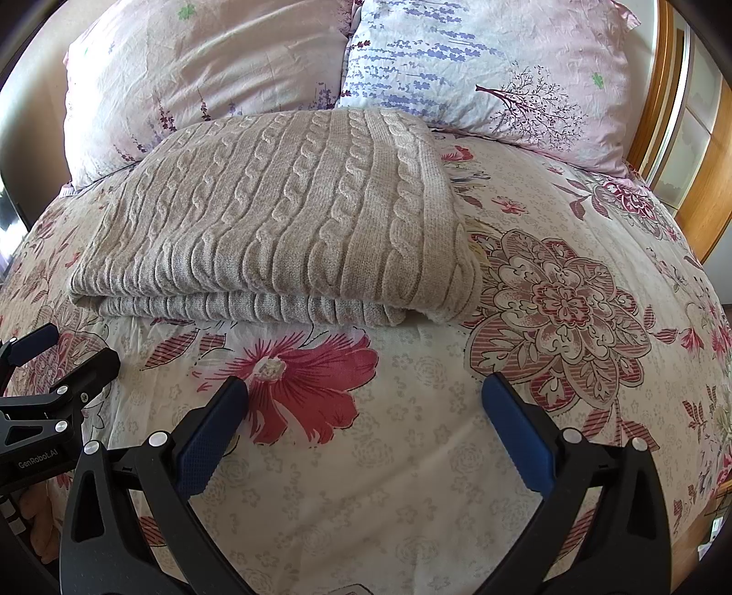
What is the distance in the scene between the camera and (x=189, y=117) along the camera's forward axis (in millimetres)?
248

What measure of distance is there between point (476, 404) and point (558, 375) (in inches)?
1.94

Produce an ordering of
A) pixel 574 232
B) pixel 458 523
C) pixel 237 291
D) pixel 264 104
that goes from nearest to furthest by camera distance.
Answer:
pixel 458 523
pixel 237 291
pixel 574 232
pixel 264 104

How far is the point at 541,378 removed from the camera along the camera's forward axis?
0.358 feet

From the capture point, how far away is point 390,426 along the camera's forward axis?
98 mm

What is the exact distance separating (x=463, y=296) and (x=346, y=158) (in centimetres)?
10.0

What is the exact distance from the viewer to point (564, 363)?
0.113 meters

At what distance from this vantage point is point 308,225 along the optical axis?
113 mm

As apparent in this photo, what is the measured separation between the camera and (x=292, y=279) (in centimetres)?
10.5

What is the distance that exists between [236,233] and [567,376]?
0.171 m

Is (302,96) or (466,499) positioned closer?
(466,499)

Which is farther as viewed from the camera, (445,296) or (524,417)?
(445,296)

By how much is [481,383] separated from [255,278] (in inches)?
4.06

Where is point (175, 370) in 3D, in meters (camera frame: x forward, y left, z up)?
(0.111, 0.092, -0.035)

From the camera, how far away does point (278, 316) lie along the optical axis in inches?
4.87

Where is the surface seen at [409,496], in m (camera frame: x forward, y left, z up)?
(0.081, -0.016, -0.071)

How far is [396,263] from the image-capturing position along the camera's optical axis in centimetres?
10.0

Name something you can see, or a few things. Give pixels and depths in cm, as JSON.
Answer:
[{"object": "bedspread", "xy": [549, 366], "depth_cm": 11.2}]
